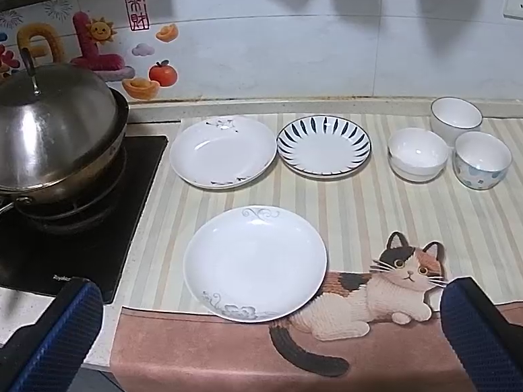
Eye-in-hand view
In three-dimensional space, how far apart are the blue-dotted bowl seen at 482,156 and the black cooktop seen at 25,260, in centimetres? Estimated: 83.9 cm.
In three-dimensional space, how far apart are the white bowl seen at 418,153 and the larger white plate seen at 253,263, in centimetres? Estimated: 36.7 cm.
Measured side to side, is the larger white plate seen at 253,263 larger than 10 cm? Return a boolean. true
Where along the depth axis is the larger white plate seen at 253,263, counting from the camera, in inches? The depth is 24.1 in.
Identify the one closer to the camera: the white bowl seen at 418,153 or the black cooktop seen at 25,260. the black cooktop
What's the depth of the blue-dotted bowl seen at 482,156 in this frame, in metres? Maybe 0.692 m.
